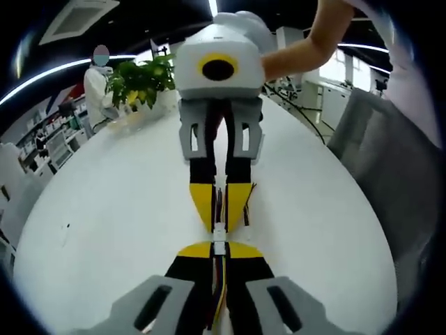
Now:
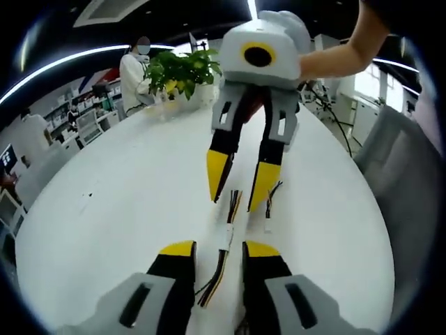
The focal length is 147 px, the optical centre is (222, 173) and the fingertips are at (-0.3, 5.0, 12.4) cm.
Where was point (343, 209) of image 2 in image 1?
[324, 199]
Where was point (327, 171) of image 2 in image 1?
[301, 163]
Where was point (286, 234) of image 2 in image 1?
[269, 236]
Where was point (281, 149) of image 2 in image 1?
[248, 164]
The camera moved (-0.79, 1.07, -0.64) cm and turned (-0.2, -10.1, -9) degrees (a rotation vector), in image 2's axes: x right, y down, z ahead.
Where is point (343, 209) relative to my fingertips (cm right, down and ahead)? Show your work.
Match in image 1: (324, 199)
Lens distortion: too large to triangulate
Depth by eye: about 15.8 cm
Right of the camera: about 18.2 cm
Down from the camera: about 5.4 cm
Offset = (right, down, depth) - fingertips = (18.2, 5.4, 15.8) - (-0.3, 5.0, 12.4) = (18.5, 0.4, 3.4) cm
If I closed now, would that point be between the fingertips? no
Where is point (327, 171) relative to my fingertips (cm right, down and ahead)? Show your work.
Match in image 1: (301, 163)
Lens distortion: too large to triangulate
Depth by eye: about 22.6 cm
Right of the camera: about 19.8 cm
Down from the camera: about -0.3 cm
Offset = (right, down, depth) - fingertips = (19.8, -0.3, 22.6) - (-0.3, 5.0, 12.4) = (20.1, -5.3, 10.2) cm
If I closed now, would that point be between the fingertips? no
